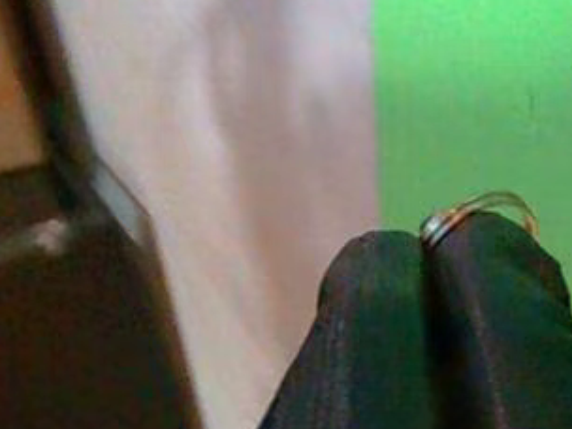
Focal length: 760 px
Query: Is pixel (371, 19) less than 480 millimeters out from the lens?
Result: Yes
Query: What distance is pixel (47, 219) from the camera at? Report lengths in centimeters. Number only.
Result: 58
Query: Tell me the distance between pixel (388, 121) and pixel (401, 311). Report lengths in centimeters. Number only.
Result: 17
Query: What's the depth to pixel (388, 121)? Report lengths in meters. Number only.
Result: 0.24
